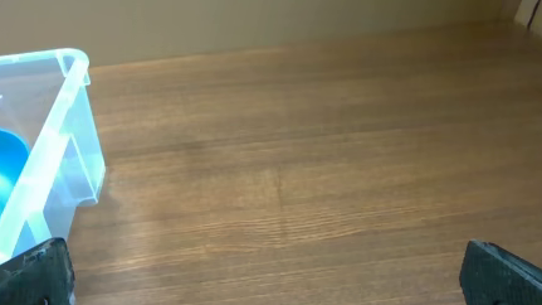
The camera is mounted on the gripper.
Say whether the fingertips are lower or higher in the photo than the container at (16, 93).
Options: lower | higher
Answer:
lower
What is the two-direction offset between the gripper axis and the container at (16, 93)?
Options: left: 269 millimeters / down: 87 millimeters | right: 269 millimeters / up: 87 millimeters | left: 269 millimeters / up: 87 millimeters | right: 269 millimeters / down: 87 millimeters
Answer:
left: 269 millimeters / down: 87 millimeters
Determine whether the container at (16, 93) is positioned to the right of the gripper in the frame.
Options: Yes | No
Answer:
No
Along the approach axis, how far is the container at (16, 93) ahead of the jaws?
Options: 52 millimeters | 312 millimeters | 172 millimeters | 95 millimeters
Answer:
312 millimeters
